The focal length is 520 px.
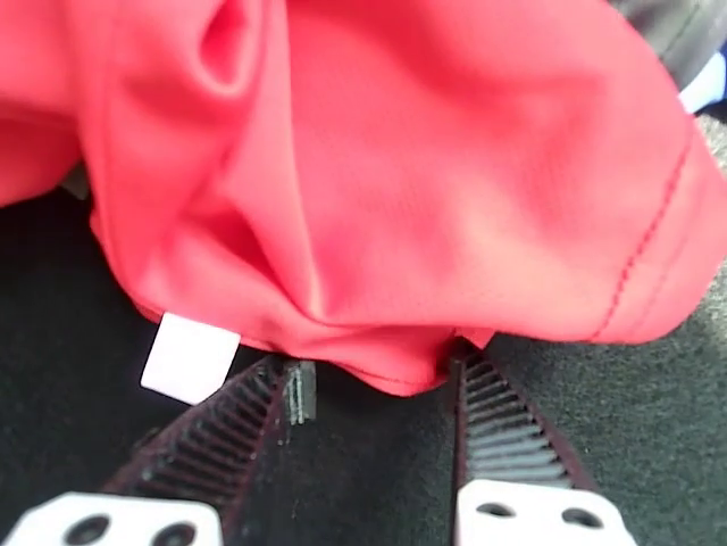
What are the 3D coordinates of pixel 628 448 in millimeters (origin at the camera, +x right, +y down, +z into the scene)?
(71, 47, 133)

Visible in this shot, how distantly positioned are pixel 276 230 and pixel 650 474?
11.4 centimetres

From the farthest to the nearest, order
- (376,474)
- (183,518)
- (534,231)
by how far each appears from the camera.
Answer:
(376,474) > (534,231) > (183,518)

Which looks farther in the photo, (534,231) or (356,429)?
(356,429)

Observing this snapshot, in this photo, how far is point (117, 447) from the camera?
14.5 centimetres

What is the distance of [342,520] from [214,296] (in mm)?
73

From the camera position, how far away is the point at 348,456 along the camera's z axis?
139 mm

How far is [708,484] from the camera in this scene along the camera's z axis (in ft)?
0.433

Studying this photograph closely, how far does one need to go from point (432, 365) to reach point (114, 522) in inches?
3.03

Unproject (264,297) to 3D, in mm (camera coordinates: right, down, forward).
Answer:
(-19, 7, 112)

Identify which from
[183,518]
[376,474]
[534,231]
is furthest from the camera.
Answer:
[376,474]

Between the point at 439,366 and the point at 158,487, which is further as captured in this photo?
the point at 439,366

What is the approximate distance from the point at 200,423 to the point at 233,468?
0.012 m

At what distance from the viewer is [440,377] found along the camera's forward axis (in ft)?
0.413

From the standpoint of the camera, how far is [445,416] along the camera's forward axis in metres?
0.137

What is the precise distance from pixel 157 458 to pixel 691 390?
12.7 cm

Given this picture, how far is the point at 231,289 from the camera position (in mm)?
113

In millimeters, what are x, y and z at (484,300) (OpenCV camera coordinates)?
(26, 7, 101)

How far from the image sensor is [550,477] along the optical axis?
83 mm

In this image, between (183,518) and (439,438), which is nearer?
(183,518)

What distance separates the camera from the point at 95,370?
0.478 feet

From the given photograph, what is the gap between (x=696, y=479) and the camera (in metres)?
0.132
